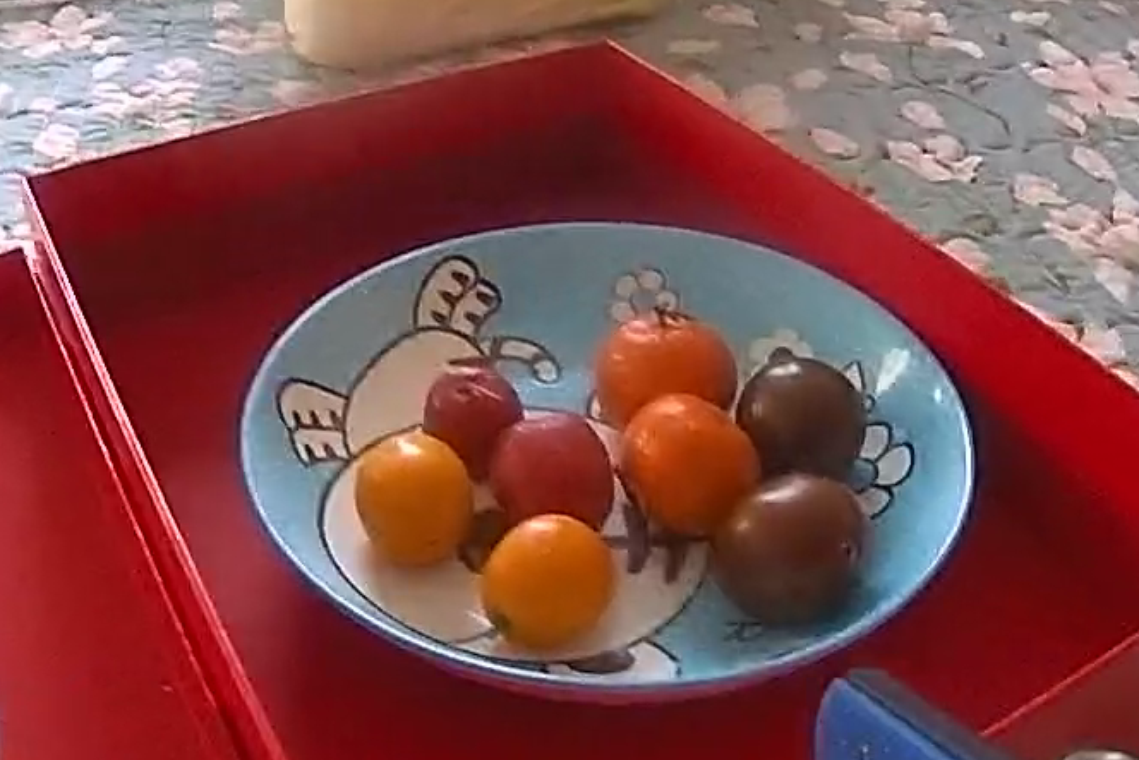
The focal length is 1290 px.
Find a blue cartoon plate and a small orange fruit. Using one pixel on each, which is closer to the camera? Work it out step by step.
Blue cartoon plate: at (527, 301), depth ≈ 42.5 cm
Small orange fruit: at (546, 579), depth ≈ 30.5 cm
Comparison: 30.5 < 42.5
Answer: small orange fruit
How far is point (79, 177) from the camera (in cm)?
42.4
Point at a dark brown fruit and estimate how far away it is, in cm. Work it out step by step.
Position in the image: (795, 539)
Opposite edges: (767, 624), (807, 476)
Span in the image = √((807 − 767)² + (624 − 476)²) = 153 px
Real span ≈ 3.7 cm
Distance = focal length × real span ÷ span in the image = 1290 × 3.7 ÷ 153 = 31.2 cm
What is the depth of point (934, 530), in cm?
30.6
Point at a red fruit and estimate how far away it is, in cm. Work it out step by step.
Position in the image: (546, 462)
Opposite edges: (491, 463), (613, 474)
Span in the image = √((613 − 491)² + (474 − 463)²) = 122 px
Real span ≈ 3.3 cm
Distance = focal length × real span ÷ span in the image = 1290 × 3.3 ÷ 122 = 34.9 cm
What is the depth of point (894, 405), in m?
0.361
